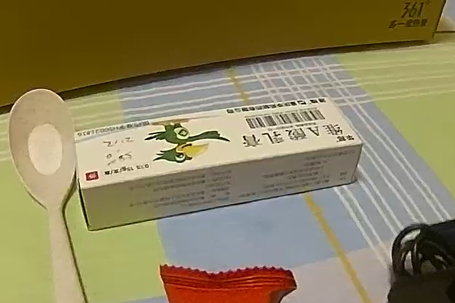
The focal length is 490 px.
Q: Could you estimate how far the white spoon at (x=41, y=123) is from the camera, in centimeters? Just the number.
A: 23.4
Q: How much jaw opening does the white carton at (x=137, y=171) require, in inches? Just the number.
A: 1.7
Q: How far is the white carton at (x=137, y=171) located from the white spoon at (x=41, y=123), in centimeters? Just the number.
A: 7.6
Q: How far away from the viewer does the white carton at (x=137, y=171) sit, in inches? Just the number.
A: 7.6
